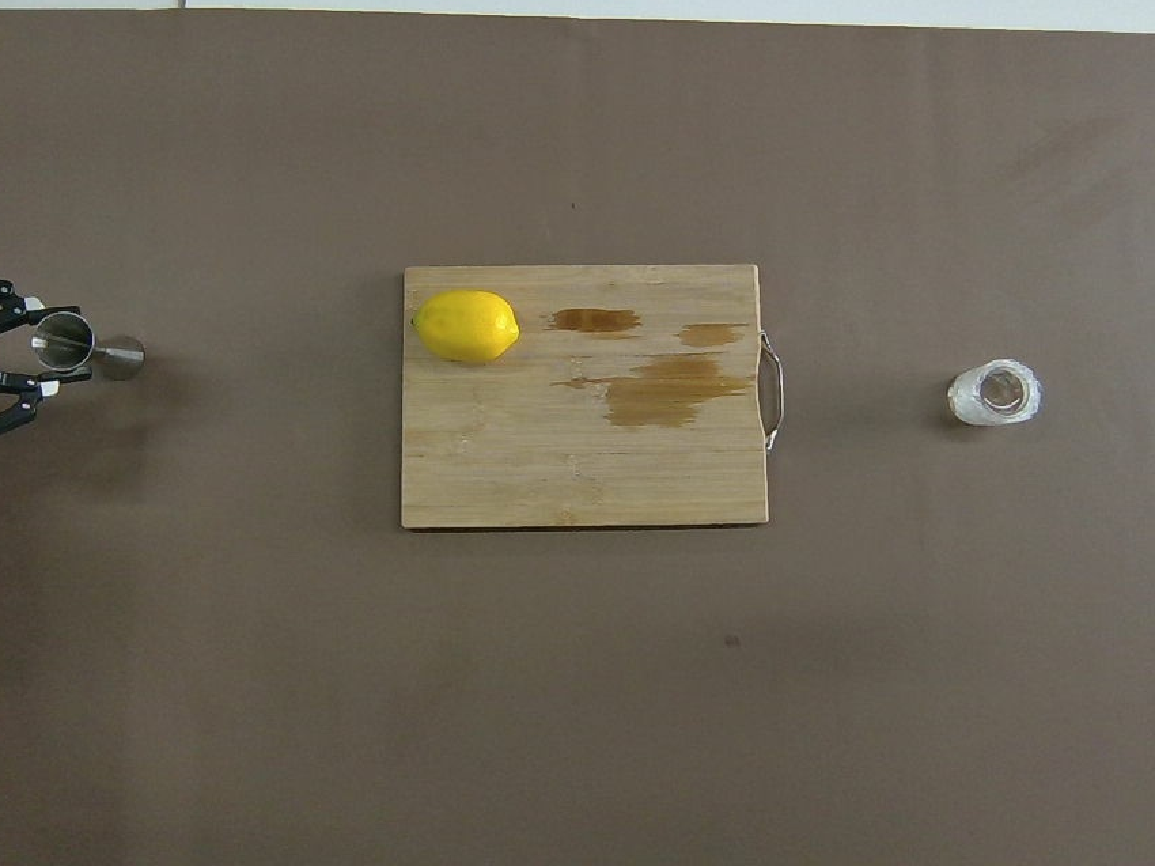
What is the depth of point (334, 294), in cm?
89.0
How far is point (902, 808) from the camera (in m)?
0.829
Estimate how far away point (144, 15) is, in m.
0.926
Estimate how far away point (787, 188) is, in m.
0.913
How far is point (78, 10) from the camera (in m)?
0.931
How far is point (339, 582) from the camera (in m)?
0.852
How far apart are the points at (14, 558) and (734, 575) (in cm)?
65.8
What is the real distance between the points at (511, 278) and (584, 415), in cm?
14.7
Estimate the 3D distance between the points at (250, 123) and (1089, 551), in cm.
89.4
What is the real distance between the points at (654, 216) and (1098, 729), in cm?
62.3
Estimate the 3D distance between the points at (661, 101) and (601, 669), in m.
0.549
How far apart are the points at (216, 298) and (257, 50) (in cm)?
25.3
